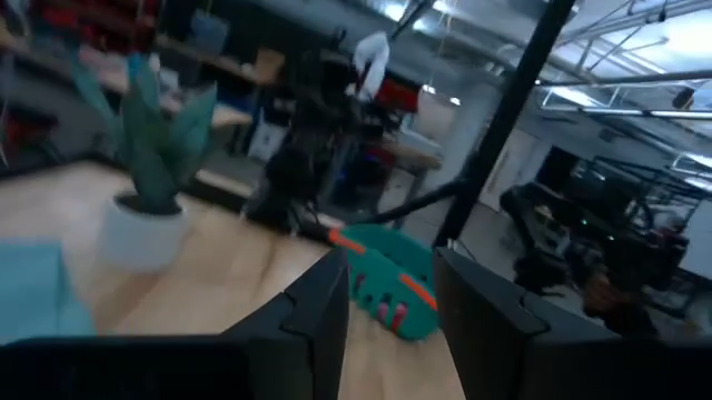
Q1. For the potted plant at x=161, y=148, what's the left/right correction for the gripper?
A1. 23.4 centimetres to the left

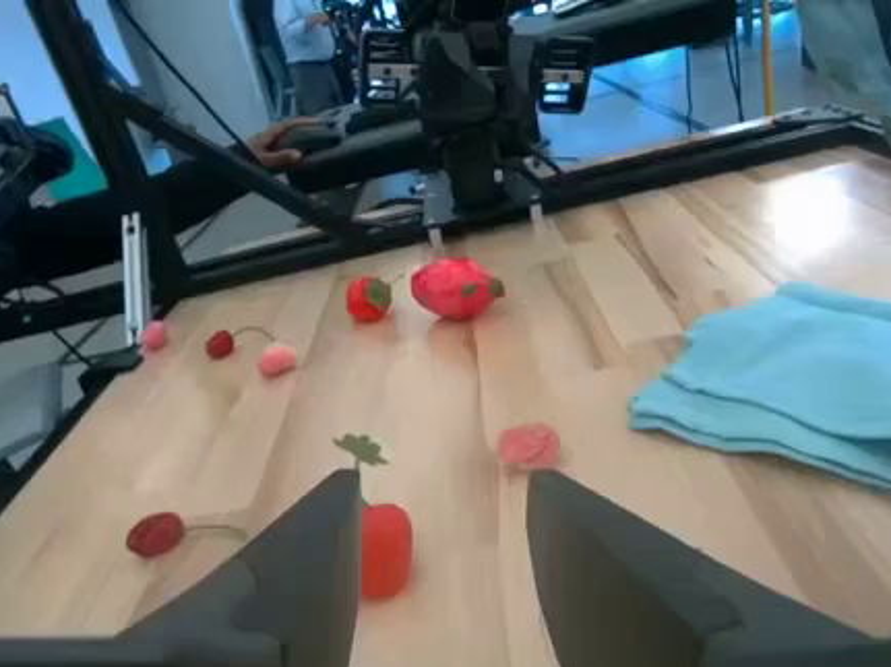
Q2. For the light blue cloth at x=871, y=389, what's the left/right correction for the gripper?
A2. 22.0 centimetres to the right

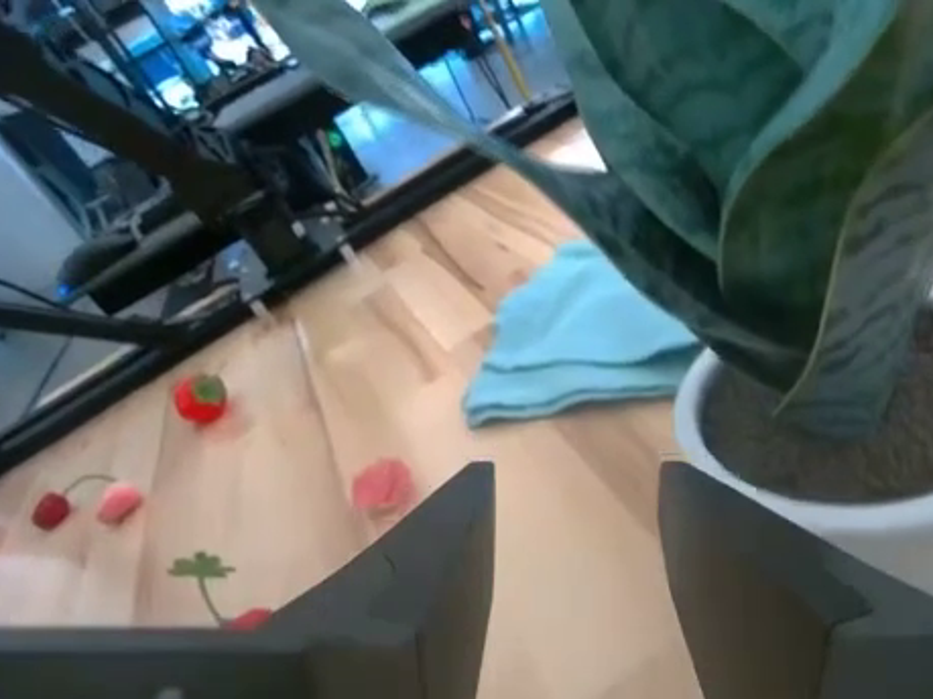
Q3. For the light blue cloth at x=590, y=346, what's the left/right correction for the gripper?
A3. 2.6 centimetres to the right

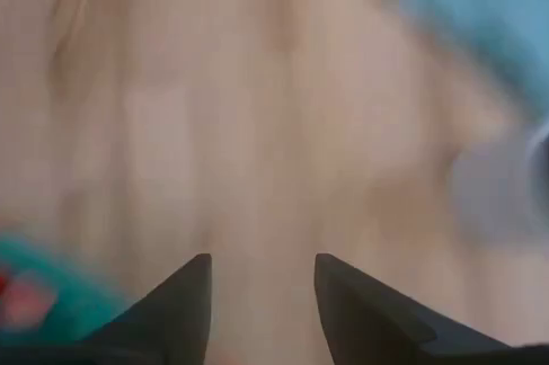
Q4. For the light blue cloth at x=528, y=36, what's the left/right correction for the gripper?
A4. 27.0 centimetres to the right

